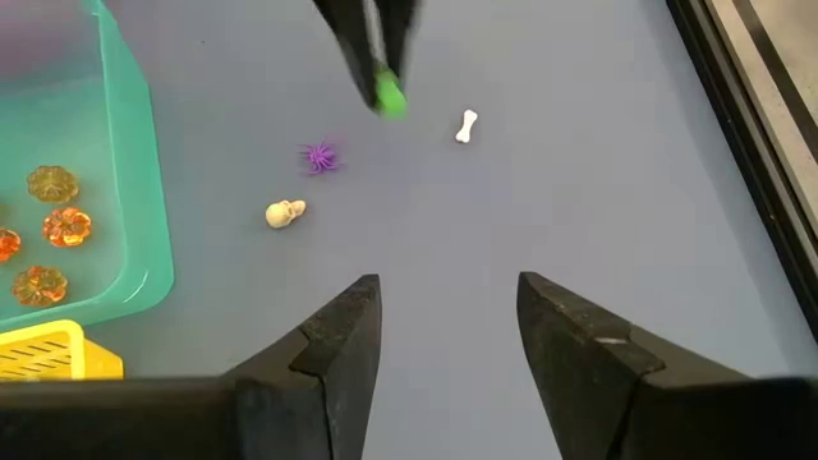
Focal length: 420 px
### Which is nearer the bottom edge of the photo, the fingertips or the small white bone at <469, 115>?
the fingertips

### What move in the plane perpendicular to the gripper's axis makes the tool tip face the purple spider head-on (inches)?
2.7 to the left and 0.2 up

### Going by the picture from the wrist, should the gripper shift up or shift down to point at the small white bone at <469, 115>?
up

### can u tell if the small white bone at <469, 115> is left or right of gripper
right

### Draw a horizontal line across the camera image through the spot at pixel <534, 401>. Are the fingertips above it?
yes

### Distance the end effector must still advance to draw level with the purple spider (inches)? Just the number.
7.3

